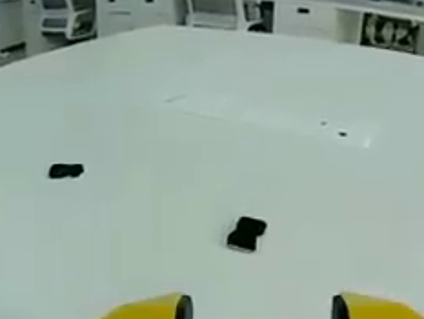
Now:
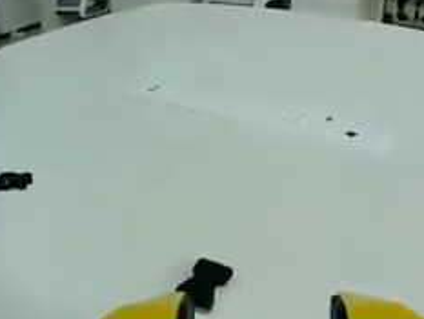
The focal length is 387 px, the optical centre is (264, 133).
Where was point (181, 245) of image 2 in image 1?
[222, 212]
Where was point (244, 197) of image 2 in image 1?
[265, 179]
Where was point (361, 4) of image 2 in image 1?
[340, 28]
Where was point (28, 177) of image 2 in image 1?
[77, 168]
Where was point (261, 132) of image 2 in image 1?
[270, 133]
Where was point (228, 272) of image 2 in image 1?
[264, 226]
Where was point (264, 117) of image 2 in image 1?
[271, 122]
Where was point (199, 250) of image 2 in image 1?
[237, 215]
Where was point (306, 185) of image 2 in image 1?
[312, 170]
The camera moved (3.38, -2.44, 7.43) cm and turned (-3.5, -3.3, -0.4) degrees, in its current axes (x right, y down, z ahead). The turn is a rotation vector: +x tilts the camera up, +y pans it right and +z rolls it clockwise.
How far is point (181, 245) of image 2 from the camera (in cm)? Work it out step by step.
In image 1: (222, 212)
Lens distortion: too large to triangulate
Depth by eye ≈ 21.8 cm
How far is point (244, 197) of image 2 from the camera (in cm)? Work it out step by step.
In image 1: (265, 179)
Lens distortion: small
With the camera's turn undone = (265, 179) rotated by (3.5, 3.3, 0.4) degrees = (287, 155)
Shift in x = 287 - 244 = 43 px
Pixels from centre = 287 - 264 = 23 px
Depth = (focal length · move right - pixels from centre · move ahead) / shift = (387 · 3.38 - 23 · 7.43) / 43 = (1308.06 - 170.89) / 43 = 1137.17 / 43 = 26.4 cm
